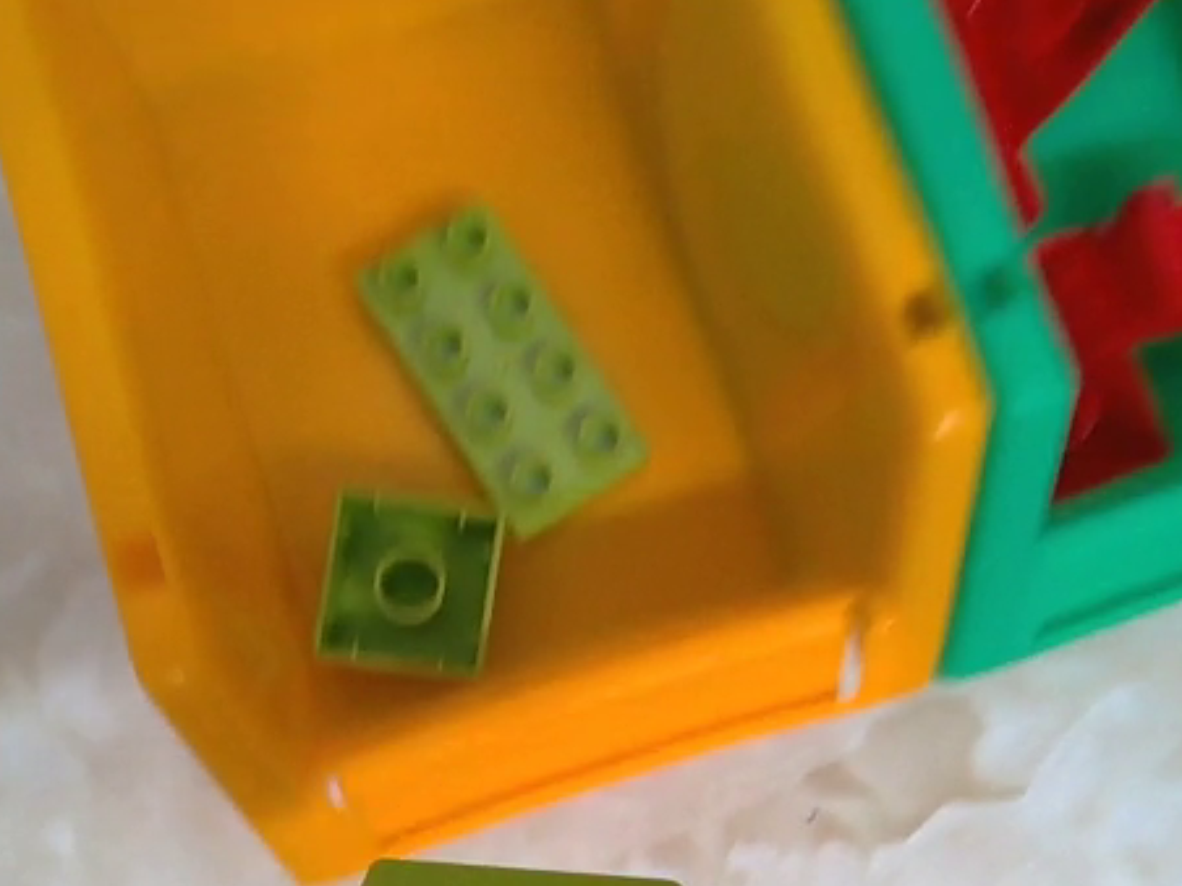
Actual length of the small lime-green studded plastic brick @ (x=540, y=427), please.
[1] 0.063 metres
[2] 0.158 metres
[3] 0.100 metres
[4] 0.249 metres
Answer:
[1]
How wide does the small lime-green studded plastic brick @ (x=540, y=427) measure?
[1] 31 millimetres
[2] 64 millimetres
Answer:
[1]
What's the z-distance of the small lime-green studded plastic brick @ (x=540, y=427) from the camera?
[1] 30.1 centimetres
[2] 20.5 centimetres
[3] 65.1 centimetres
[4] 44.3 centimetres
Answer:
[2]
